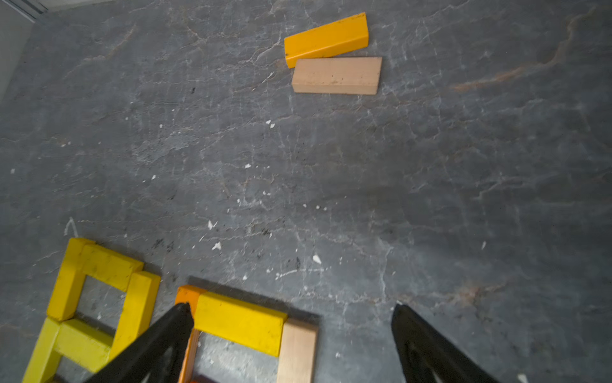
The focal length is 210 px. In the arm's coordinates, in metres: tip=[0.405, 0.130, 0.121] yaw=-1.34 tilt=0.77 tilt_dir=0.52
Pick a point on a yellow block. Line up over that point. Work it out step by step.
Yellow block: at (343, 36)
Going straight down, the gripper lands at: (327, 283)
Error right in the image ~ 0.028 m
Error up in the image ~ 0.233 m
Image right, in the arm's axes = (cos(yaw), sin(yaw)) = (cos(-1.34), sin(-1.34)) = (0.229, -0.973)
Image up, in the arm's axes = (-sin(yaw), cos(yaw)) = (0.973, 0.229)
Move = error right * image right + error up * image up = 0.028 * (0.229, -0.973) + 0.233 * (0.973, 0.229) = (0.233, 0.026) m
Goal = tip + move = (0.405, 0.130) + (0.233, 0.026) = (0.638, 0.156) m
Length of the move = sqrt(0.233**2 + 0.026**2) = 0.234 m
Lined up before moving (within 0.02 m)? 0.234 >= 0.02, so no
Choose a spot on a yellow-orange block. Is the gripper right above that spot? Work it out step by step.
Yellow-orange block: at (103, 264)
Going straight down, the gripper lands at: (327, 283)
Error right in the image ~ -0.266 m
Error up in the image ~ 0.011 m
Image right, in the arm's axes = (cos(yaw), sin(yaw)) = (cos(-1.34), sin(-1.34)) = (0.229, -0.973)
Image up, in the arm's axes = (-sin(yaw), cos(yaw)) = (0.973, 0.229)
Move = error right * image right + error up * image up = -0.266 * (0.229, -0.973) + 0.011 * (0.973, 0.229) = (-0.050, 0.261) m
Goal = tip + move = (0.405, 0.130) + (-0.050, 0.261) = (0.355, 0.391) m
Length of the move = sqrt((-0.050)**2 + 0.261**2) = 0.266 m
Lined up (within 0.02 m)? 0.266 >= 0.02, so no
